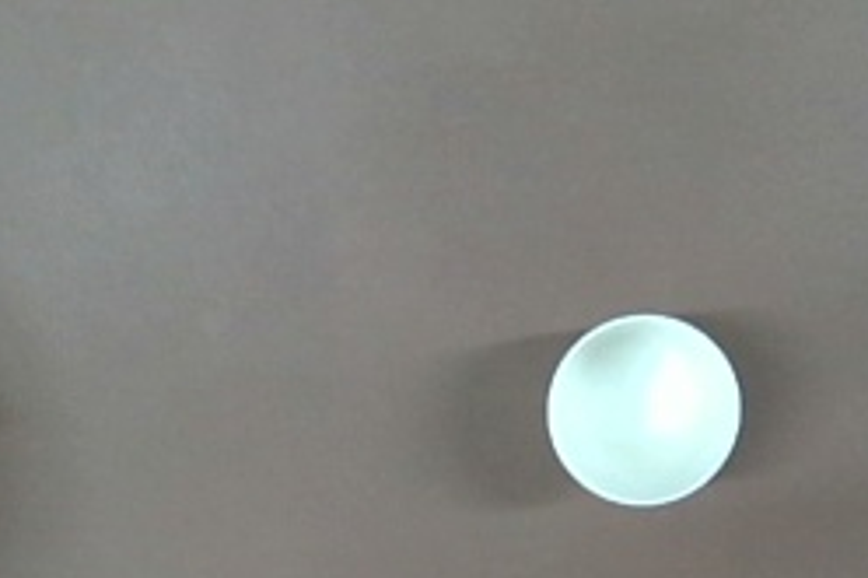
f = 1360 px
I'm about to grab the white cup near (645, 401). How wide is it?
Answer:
0.080 metres.
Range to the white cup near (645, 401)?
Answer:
0.588 metres.
